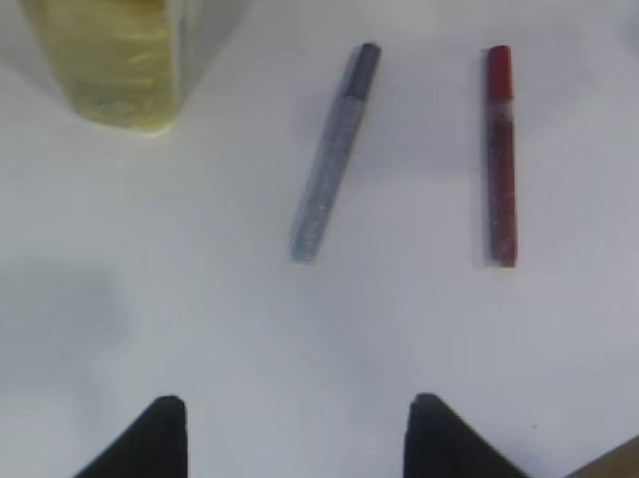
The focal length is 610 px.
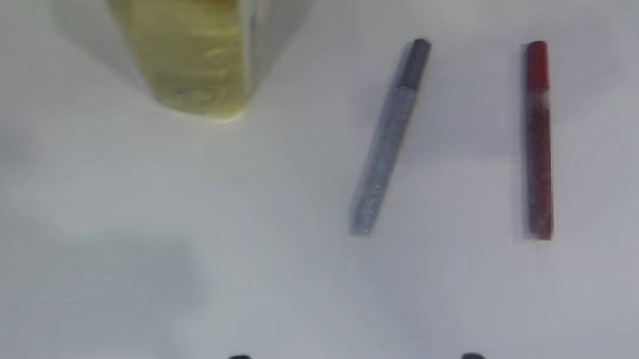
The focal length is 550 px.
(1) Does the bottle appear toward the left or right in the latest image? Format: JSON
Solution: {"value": "left"}
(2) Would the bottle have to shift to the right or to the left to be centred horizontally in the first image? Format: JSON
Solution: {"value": "right"}
